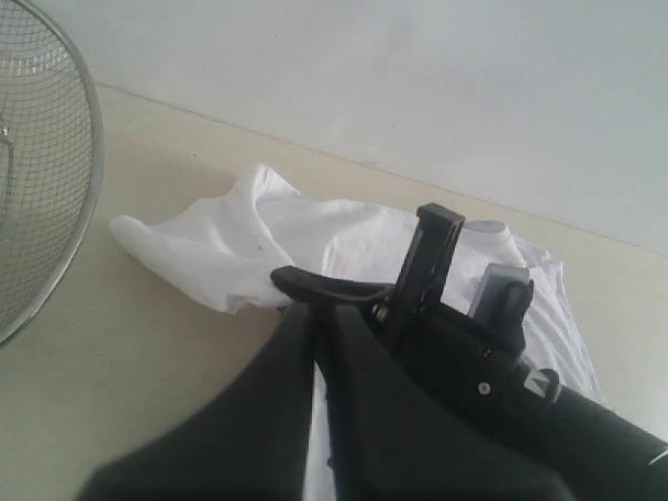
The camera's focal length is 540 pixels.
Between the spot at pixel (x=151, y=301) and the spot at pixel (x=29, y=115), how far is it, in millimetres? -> 174 mm.
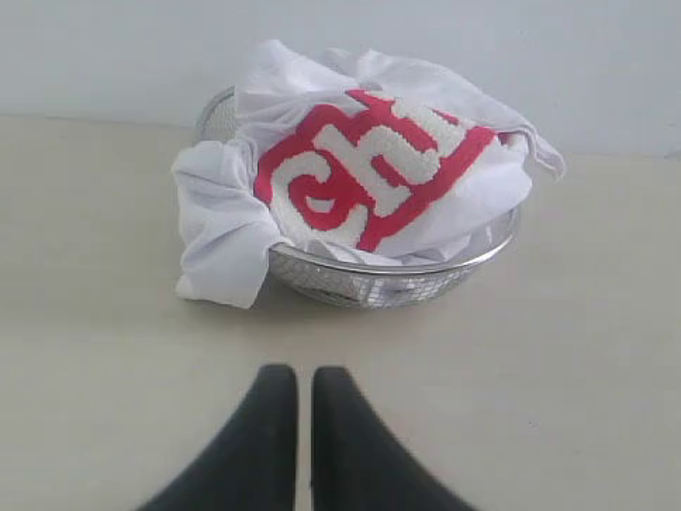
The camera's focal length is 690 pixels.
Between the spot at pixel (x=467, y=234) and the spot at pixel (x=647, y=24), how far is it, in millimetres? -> 373 mm.
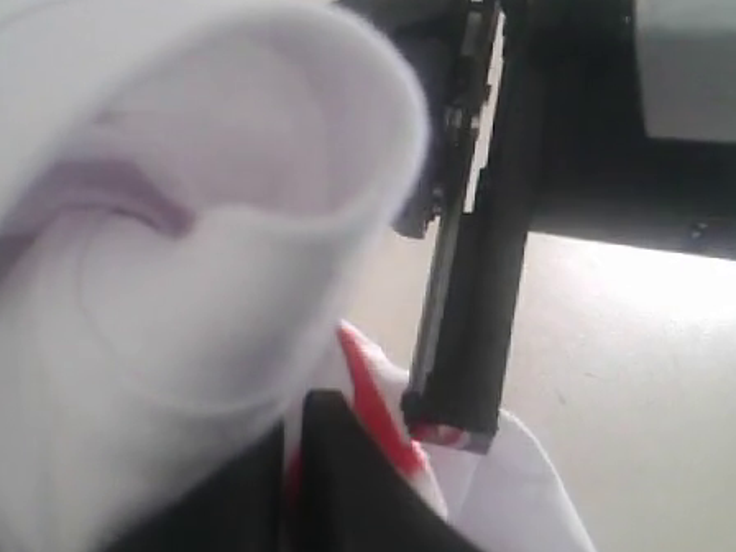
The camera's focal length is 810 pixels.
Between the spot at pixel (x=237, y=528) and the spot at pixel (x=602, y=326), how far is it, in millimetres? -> 318 mm.
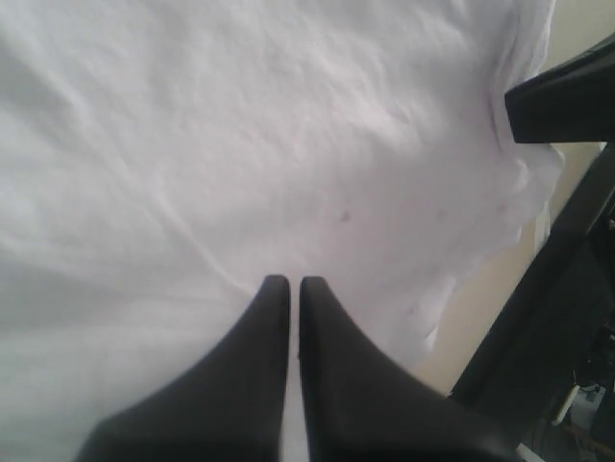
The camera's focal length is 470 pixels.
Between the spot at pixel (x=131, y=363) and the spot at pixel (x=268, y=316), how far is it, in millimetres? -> 85 mm.
